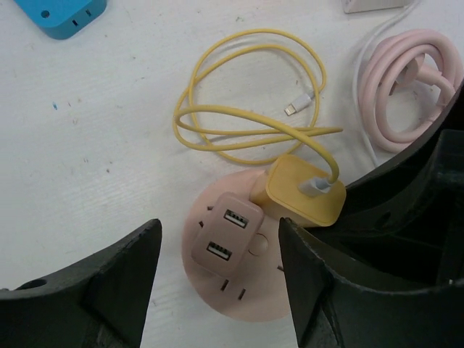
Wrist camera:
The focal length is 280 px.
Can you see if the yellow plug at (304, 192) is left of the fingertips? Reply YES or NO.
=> NO
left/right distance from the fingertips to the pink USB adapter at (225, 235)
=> 0.002 m right
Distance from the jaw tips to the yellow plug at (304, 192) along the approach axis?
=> 0.007 m
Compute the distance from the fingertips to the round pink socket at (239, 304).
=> 0.074 m
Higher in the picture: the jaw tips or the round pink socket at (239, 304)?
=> the jaw tips
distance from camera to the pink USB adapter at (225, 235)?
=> 0.149 m
